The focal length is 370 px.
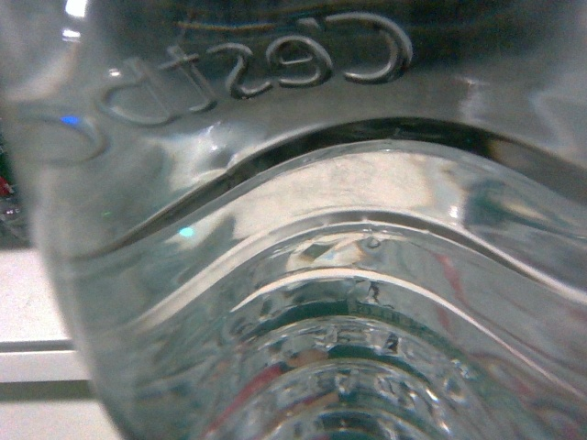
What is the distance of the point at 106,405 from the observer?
0.199m

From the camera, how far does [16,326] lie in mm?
295

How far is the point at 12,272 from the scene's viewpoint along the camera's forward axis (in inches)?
13.87

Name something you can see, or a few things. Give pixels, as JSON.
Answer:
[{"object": "clear ribbed plastic water bottle", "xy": [303, 276]}]

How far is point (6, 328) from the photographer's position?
29.4 cm
